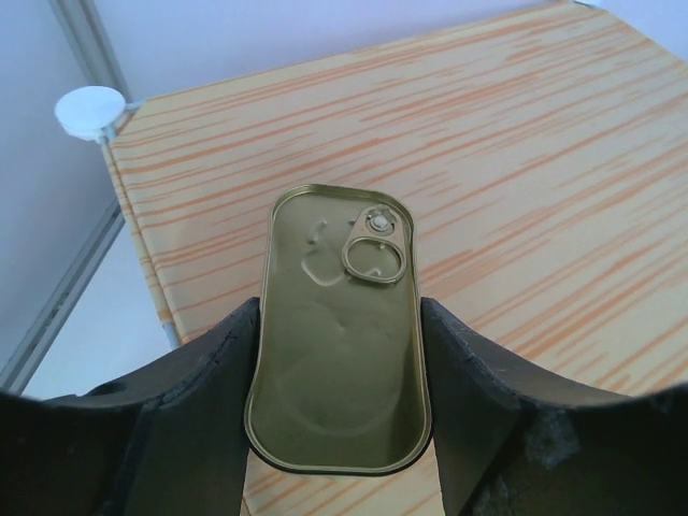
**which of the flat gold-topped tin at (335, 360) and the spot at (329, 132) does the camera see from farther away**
The spot at (329, 132)

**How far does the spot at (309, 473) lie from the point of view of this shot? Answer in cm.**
11.2 centimeters

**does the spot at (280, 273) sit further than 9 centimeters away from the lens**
Yes

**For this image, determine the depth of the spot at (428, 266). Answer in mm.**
203 millimeters

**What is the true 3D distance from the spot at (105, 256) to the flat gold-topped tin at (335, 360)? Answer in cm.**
50.9 centimeters

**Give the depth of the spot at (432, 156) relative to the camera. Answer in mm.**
244 millimeters

